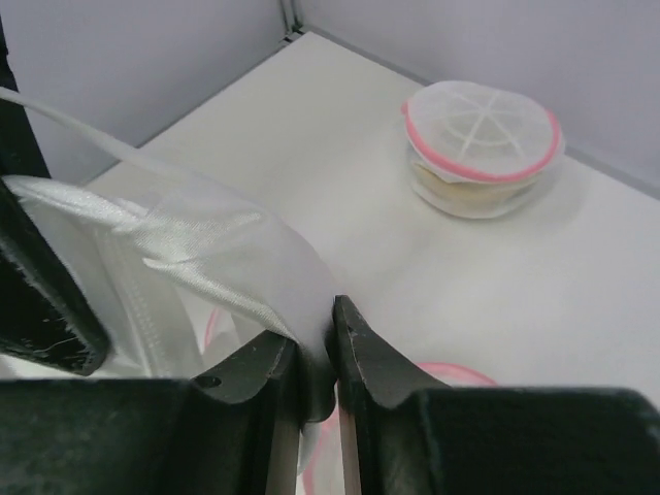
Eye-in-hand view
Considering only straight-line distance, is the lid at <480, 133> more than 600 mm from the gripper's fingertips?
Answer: no
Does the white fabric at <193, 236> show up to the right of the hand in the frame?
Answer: no
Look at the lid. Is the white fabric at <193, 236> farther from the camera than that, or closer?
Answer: closer
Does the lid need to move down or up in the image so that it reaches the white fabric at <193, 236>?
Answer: down
